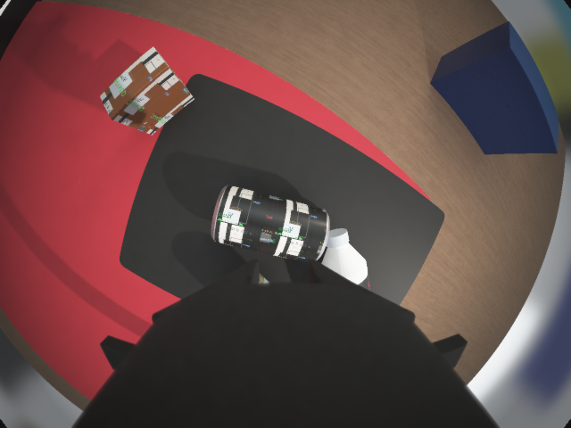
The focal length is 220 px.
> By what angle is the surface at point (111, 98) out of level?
around 0 degrees
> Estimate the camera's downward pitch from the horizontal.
around 79 degrees
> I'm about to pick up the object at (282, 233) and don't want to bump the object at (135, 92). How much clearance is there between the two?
around 12.5 cm
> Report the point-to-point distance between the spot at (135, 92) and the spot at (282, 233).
around 20.6 cm
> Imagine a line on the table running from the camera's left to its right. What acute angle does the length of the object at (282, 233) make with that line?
around 15 degrees
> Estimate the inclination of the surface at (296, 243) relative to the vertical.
around 78 degrees
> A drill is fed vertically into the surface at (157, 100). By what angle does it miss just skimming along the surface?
around 0 degrees
